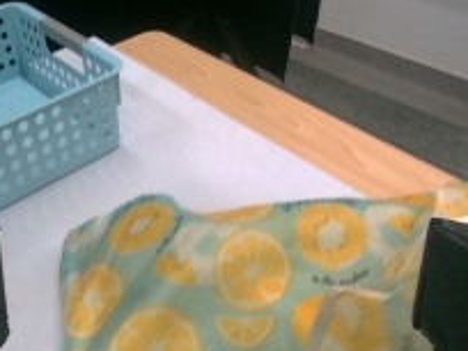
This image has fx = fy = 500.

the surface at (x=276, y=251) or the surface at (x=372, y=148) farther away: The surface at (x=372, y=148).
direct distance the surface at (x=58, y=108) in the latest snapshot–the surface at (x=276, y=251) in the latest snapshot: 0.208 meters.
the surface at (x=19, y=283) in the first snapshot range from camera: 0.344 meters.
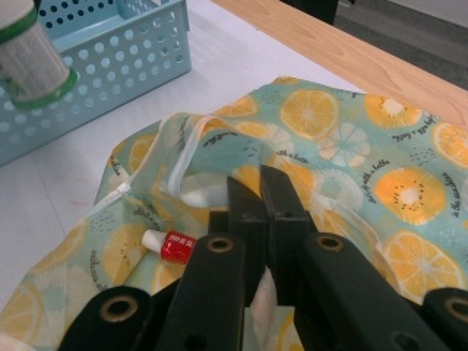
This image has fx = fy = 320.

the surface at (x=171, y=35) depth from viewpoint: 0.314 meters.
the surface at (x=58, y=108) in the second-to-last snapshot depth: 0.388 meters.
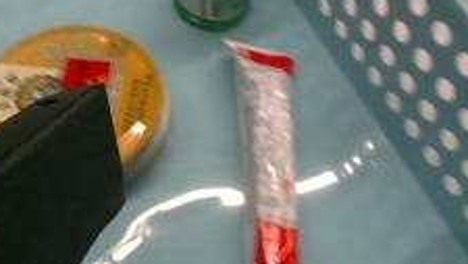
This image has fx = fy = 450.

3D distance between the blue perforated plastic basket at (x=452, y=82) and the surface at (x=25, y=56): 0.167 meters.
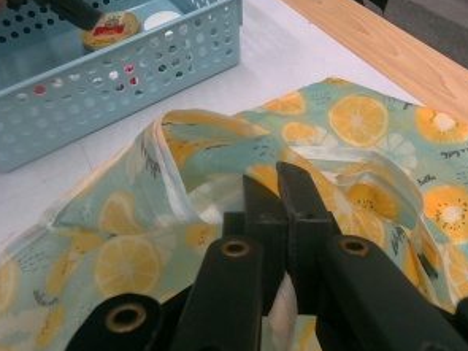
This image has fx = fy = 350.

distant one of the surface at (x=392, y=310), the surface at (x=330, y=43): The surface at (x=330, y=43).
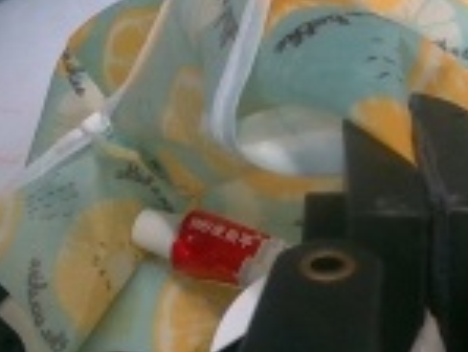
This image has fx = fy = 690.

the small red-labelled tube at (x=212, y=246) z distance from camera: 0.217 meters.
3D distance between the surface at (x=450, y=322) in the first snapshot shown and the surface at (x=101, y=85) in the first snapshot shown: 0.363 meters.
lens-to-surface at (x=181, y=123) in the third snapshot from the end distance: 0.210 meters.
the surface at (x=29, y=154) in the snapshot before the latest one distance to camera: 0.325 meters.
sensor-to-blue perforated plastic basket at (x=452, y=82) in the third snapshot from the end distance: 0.155 meters.
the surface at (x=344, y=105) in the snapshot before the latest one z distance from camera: 0.311 meters.
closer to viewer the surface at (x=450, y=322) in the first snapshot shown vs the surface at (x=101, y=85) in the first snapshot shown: The surface at (x=450, y=322) in the first snapshot shown.
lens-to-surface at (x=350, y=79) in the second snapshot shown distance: 0.362 meters.
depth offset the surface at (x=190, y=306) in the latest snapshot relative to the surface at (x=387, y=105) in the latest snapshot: 0.127 meters.
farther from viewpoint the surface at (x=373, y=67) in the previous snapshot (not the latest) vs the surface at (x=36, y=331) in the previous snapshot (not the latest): The surface at (x=373, y=67) in the previous snapshot (not the latest).
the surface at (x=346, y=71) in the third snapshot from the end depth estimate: 0.221 meters.
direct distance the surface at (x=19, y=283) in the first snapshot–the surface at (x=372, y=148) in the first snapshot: 0.352 meters.
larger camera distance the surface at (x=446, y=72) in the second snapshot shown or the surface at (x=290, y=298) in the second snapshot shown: The surface at (x=446, y=72) in the second snapshot shown.
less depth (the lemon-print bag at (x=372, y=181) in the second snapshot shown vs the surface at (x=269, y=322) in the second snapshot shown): The surface at (x=269, y=322) in the second snapshot shown.
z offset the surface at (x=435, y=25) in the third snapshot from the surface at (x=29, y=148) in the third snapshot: 0.085 meters.
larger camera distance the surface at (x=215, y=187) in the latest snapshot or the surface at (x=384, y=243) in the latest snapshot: The surface at (x=215, y=187) in the latest snapshot.
